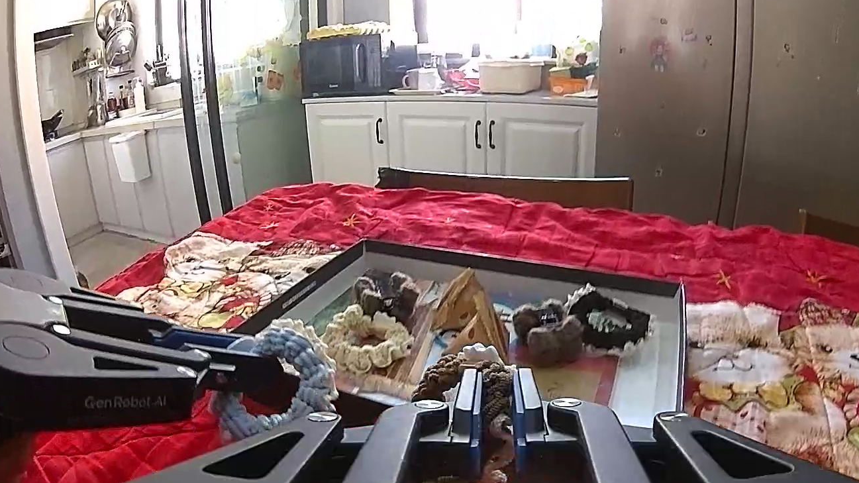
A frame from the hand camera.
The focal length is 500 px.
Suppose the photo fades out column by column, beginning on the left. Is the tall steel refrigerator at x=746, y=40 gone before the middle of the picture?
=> No.
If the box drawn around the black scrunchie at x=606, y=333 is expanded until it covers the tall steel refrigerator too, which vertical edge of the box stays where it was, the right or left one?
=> Left.
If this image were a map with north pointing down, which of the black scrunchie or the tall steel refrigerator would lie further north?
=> The black scrunchie.
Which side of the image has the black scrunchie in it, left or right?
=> Right.
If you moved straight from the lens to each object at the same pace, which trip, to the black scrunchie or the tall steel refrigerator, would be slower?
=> The tall steel refrigerator.
